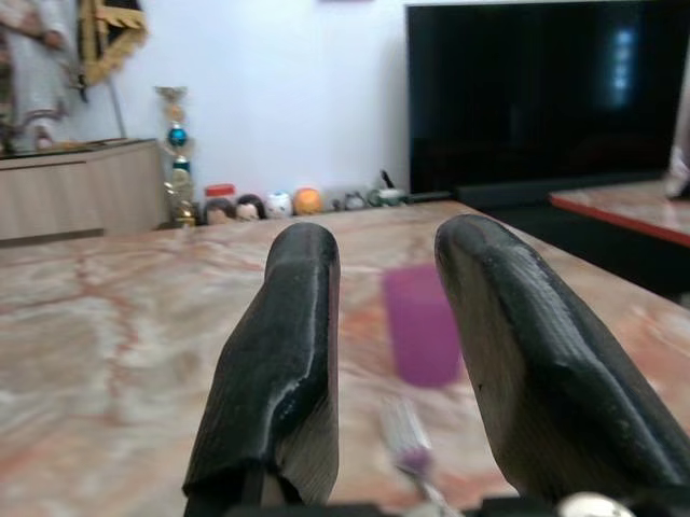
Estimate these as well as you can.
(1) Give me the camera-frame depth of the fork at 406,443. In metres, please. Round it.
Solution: About 0.27 meters
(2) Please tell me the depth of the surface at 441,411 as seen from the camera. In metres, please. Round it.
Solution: About 0.30 meters
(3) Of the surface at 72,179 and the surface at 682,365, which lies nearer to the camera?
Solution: The surface at 682,365
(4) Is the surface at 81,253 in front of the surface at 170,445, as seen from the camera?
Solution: No
